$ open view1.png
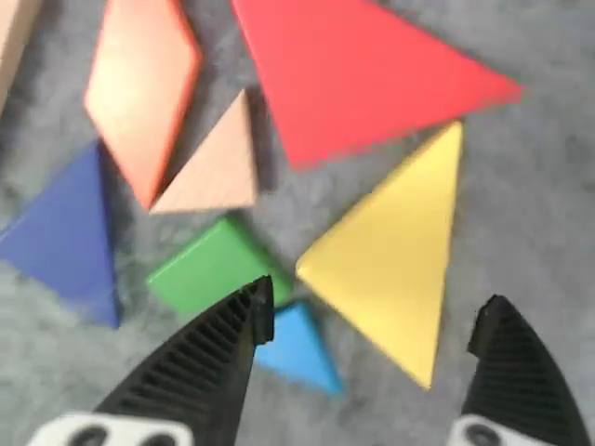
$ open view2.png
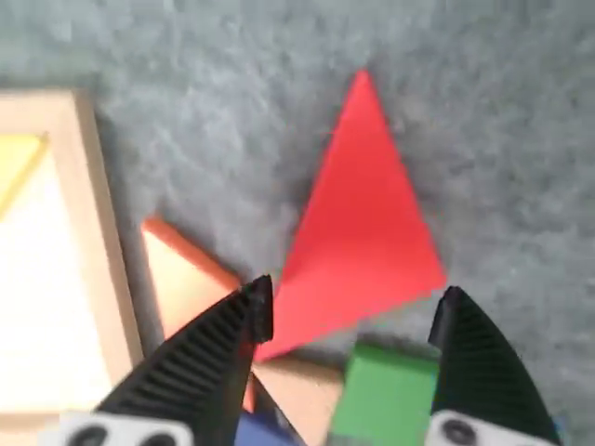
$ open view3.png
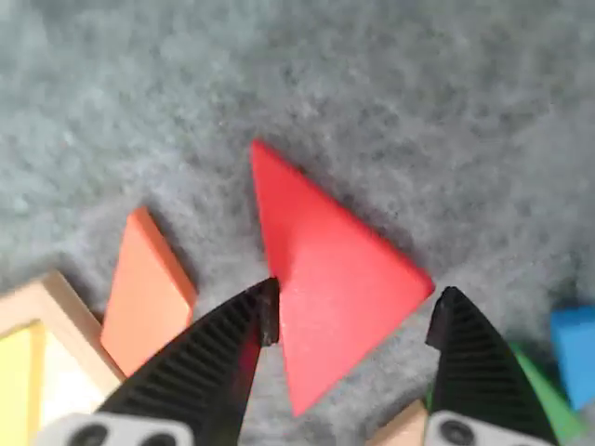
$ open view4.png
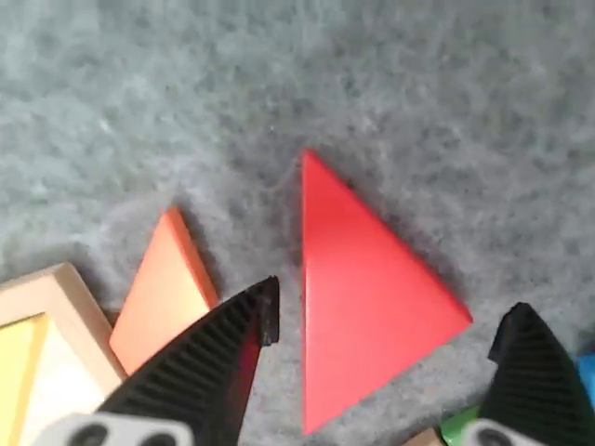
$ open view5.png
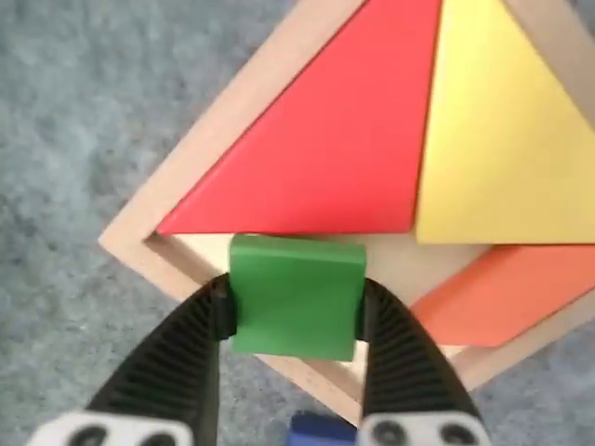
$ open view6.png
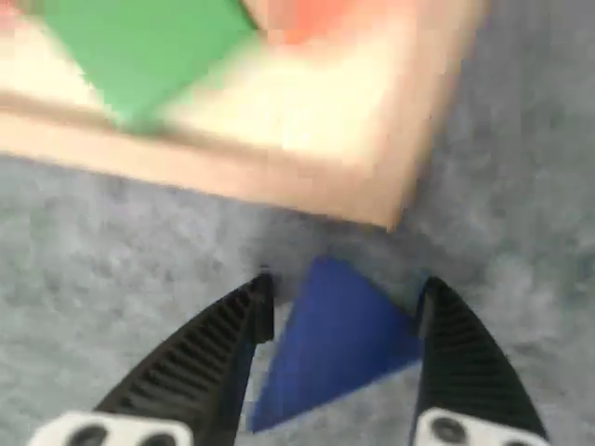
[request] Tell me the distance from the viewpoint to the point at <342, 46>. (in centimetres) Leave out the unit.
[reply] 9.4
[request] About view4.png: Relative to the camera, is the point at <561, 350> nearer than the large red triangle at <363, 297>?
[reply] Yes
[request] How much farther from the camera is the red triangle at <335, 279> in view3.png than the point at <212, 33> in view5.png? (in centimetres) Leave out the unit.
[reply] 2.3
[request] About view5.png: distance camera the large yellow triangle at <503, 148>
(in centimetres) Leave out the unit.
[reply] 10.6
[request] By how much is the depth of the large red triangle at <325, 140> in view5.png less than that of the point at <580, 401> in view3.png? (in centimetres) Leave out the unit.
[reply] 2.4
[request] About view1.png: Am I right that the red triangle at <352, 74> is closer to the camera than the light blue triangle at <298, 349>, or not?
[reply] Yes
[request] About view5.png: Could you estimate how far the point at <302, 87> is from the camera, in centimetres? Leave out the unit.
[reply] 9.9
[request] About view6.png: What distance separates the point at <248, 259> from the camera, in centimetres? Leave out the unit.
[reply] 11.6
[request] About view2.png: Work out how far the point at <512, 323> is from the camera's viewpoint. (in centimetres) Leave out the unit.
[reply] 14.4
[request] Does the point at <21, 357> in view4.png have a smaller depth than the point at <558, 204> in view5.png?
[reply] No
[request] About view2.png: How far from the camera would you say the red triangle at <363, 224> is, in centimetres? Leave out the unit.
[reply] 12.7
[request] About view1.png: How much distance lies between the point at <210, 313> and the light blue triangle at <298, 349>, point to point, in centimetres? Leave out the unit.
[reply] 5.4
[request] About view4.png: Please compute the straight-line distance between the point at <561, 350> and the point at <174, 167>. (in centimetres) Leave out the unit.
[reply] 10.7
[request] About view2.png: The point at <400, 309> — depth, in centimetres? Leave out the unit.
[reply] 14.4
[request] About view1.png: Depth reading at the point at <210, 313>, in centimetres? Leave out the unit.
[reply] 10.8
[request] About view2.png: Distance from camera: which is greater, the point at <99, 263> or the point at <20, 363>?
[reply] point at <20, 363>
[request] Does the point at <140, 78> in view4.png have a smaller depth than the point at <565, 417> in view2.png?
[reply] Yes
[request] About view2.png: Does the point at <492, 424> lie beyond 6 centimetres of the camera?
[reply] Yes
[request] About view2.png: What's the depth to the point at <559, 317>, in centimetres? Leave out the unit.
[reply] 14.2
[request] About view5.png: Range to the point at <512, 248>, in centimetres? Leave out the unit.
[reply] 12.3
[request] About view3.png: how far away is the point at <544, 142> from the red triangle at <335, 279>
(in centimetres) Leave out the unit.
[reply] 6.9
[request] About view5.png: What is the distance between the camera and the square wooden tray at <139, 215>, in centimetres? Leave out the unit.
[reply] 11.8
